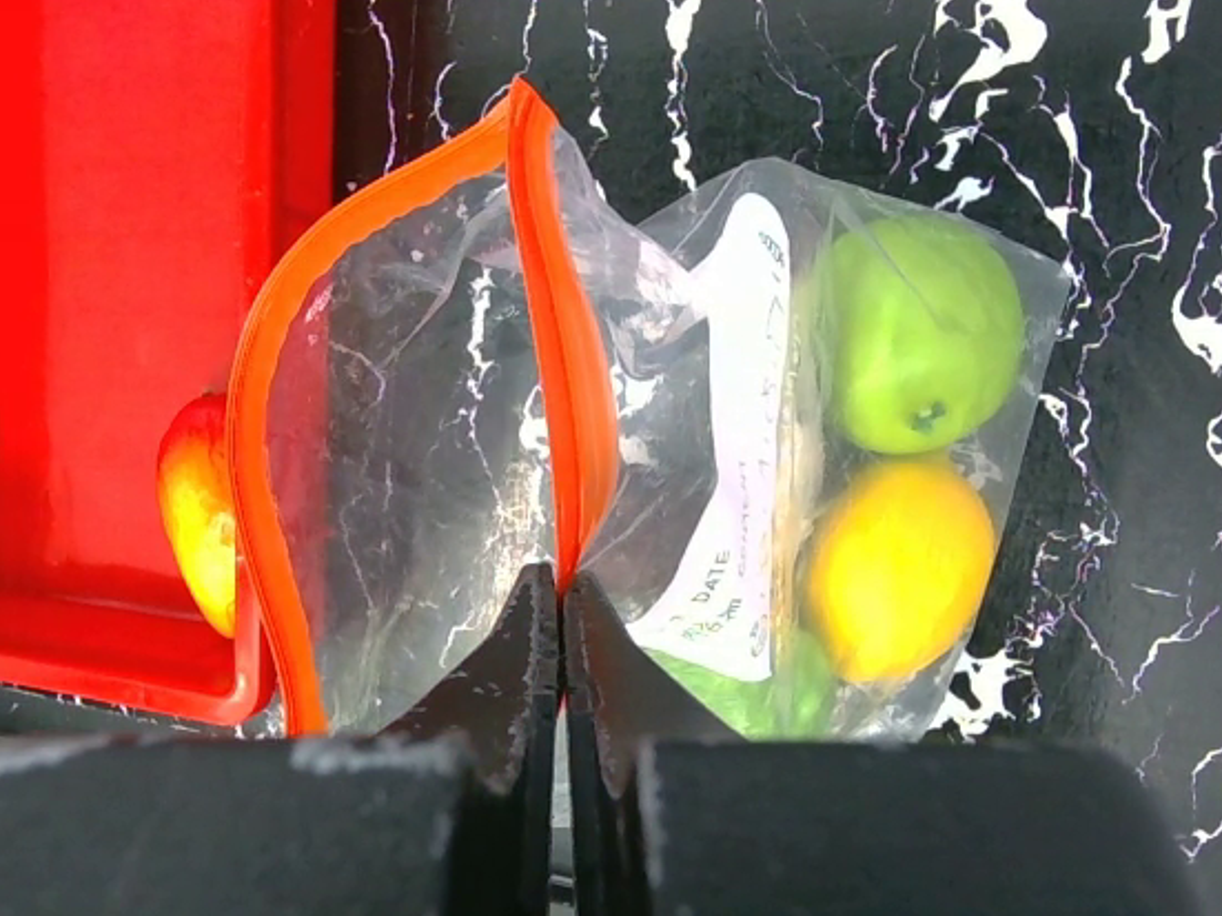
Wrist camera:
**Question:** 7 inches of clearance, enough for the green fruit at (925, 331)?
**Answer:** Yes.

**Question:** Quick one: the red tray or the green fruit at (925, 331), which is farther out from the camera?
**Answer:** The red tray.

**Question:** Please compute the straight-line distance between the green fruit at (925, 331) and the red tray at (78, 109).
**Answer:** About 17.5 inches.

